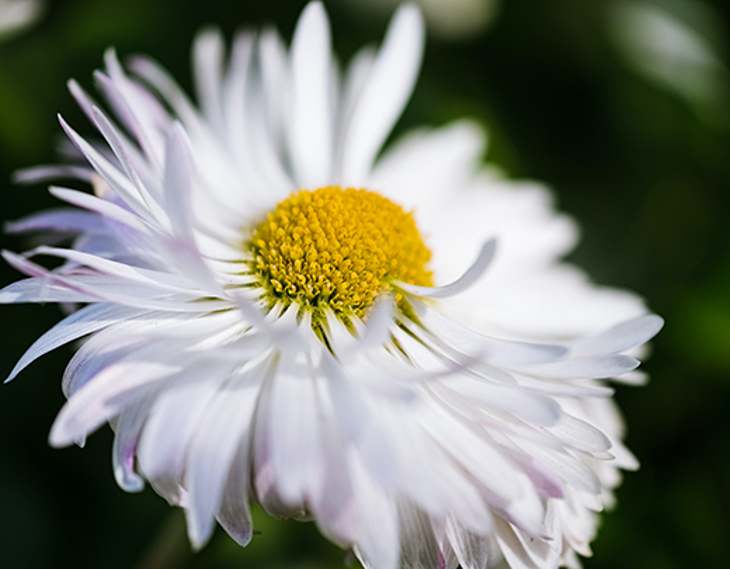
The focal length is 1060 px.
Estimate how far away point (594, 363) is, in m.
0.052
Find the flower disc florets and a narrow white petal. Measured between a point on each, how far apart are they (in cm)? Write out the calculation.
Flower disc florets: pixel (337, 249), depth ≈ 5.8 cm
Narrow white petal: pixel (383, 94), depth ≈ 7.1 cm
Difference in the image plane ≈ 1.1 cm
Depth difference = 7.1 − 5.8 = 1.3 cm
Total distance = √(difference in the image plane² + depth difference²) = √(1.1² + 1.3²) = 1.7 cm
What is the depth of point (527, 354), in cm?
5.2
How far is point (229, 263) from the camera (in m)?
0.059
